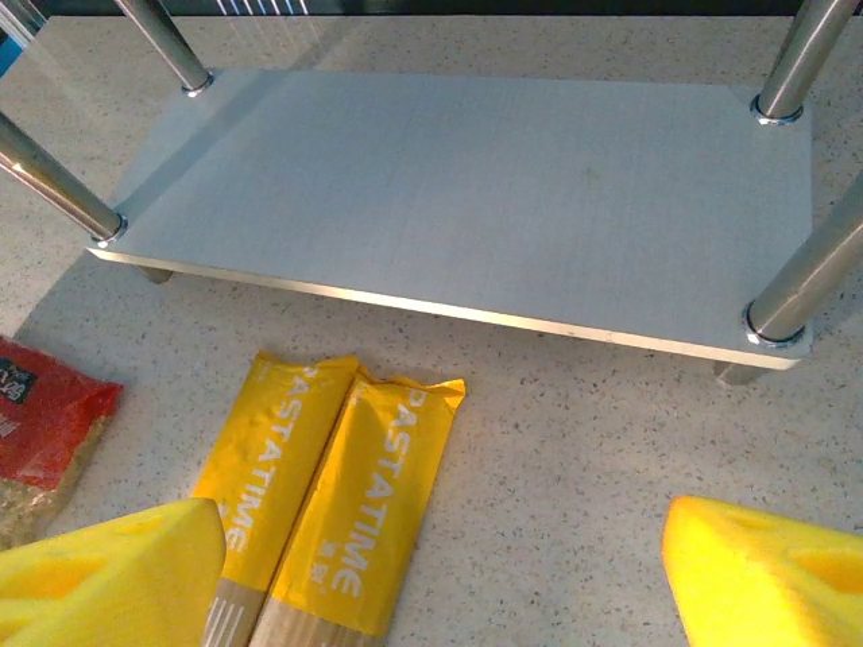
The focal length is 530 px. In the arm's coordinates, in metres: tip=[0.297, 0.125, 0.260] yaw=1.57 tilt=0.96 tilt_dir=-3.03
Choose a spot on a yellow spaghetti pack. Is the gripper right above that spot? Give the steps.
Yellow spaghetti pack: at (264, 457)
Spot straight below the gripper: (513, 581)
Error right in the picture ≈ -0.151 m
Error up in the picture ≈ 0.074 m
Picture right, in the arm's axes = (cos(yaw), sin(yaw)) = (cos(1.57), sin(1.57)) = (0.001, 1.000)
Picture up, in the arm's axes = (-sin(yaw), cos(yaw)) = (-1.000, 0.001)
Move = error right × picture right + error up × picture up = -0.151 × (0.001, 1.000) + 0.074 × (-1.000, 0.001) = (-0.074, -0.151) m
Goal = tip + move = (0.297, 0.125) + (-0.074, -0.151) = (0.223, -0.026) m
Length of the move = √((-0.074)² + (-0.151)²) = 0.168 m
Lined up (within 0.02 m)? 0.168 ≥ 0.02, so no
